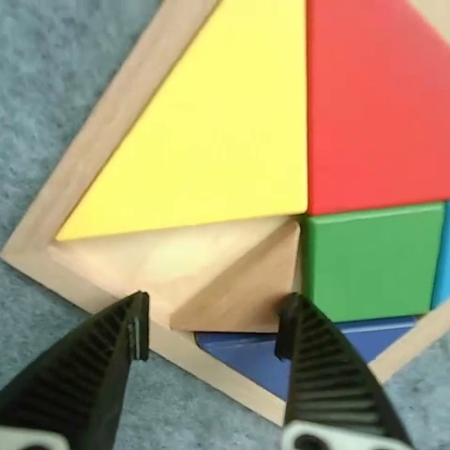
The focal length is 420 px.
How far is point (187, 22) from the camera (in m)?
0.092
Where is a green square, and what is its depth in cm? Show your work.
Pixel: (370, 262)
Endpoints: (306, 270), (436, 257)
Size in pixels = √((436 - 306)² + (270 - 257)²) = 131 px
True size ≈ 3.4 cm
Distance from the camera = focal length · true size / size in pixels = 420 · 3.4 / 131 = 10.9 cm
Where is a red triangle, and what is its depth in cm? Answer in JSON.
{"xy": [387, 82], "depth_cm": 9.6}
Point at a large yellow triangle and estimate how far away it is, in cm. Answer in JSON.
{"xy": [213, 152], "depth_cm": 10.3}
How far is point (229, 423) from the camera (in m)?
0.154
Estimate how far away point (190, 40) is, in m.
0.094
